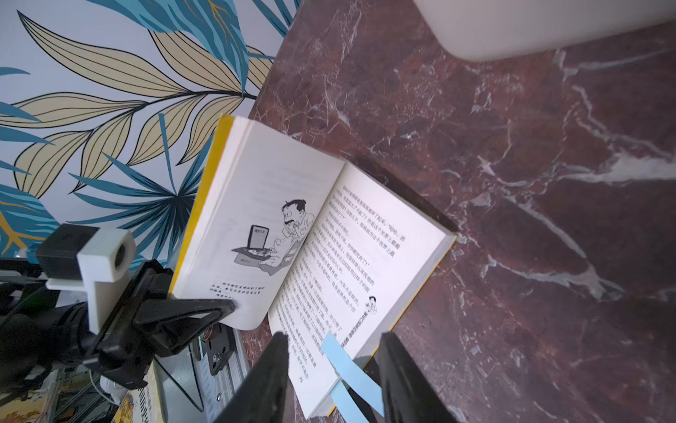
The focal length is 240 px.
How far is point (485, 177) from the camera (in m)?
0.186
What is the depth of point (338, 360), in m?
0.221
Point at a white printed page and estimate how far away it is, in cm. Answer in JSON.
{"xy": [278, 188], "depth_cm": 20.7}
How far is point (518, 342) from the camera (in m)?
0.153
